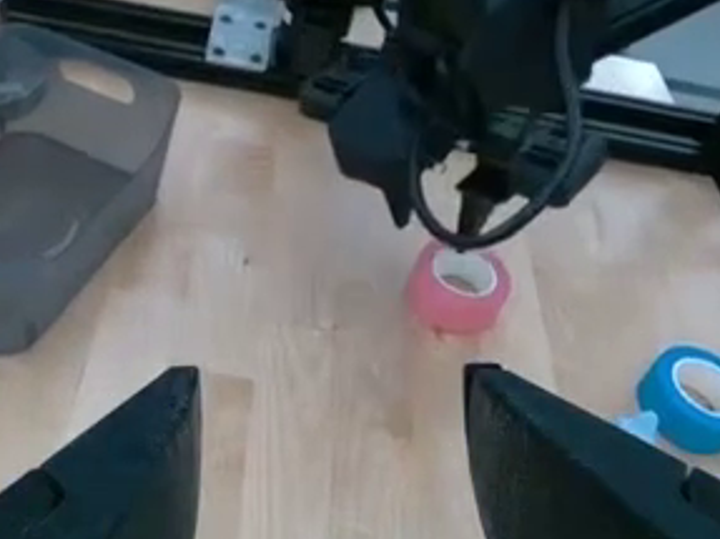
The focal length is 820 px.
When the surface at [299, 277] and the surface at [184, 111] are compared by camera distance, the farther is the surface at [184, 111].
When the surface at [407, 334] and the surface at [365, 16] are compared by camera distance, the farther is the surface at [365, 16].
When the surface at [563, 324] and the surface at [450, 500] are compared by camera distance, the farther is the surface at [563, 324].
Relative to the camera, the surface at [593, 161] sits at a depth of 45 centimeters.
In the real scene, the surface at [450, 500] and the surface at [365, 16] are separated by 47 centimeters, point to point.
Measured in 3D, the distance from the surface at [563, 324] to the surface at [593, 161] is 14 centimeters.
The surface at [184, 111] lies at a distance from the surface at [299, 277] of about 18 centimeters.
